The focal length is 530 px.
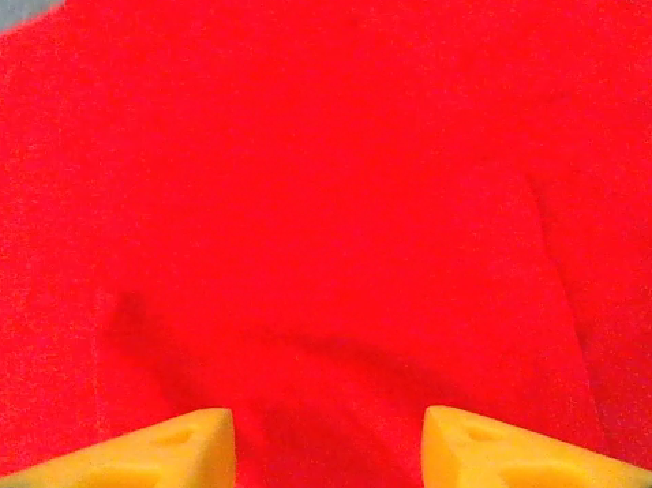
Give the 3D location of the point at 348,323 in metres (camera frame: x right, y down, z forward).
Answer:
(0.008, 0.028, 0.191)

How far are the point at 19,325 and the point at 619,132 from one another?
0.780ft

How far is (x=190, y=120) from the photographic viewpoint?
207 mm

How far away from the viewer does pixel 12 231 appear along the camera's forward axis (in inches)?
8.67

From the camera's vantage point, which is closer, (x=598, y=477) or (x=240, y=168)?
(x=598, y=477)

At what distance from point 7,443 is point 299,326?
13.1 cm

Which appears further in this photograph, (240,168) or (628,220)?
(240,168)

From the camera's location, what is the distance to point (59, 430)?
211 millimetres

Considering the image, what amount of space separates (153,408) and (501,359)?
0.420 ft

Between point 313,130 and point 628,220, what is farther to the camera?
point 313,130

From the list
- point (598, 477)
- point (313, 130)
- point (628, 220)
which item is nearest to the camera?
point (598, 477)

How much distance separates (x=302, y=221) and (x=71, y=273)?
3.83 inches

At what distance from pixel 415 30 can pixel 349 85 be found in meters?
0.031

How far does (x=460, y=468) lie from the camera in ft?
0.231

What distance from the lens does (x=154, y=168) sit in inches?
8.21

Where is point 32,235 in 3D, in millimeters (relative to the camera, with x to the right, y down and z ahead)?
(-121, -4, 218)

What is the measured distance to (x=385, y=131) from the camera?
0.629 ft

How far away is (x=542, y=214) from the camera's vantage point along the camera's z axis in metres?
0.180

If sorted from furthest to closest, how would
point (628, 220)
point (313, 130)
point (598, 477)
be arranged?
1. point (313, 130)
2. point (628, 220)
3. point (598, 477)

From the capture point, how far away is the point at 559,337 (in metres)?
0.178

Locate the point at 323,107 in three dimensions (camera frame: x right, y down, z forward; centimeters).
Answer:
(-0.1, -5.1, 19.6)

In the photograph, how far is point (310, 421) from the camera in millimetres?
192

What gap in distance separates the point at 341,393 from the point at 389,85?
112 millimetres
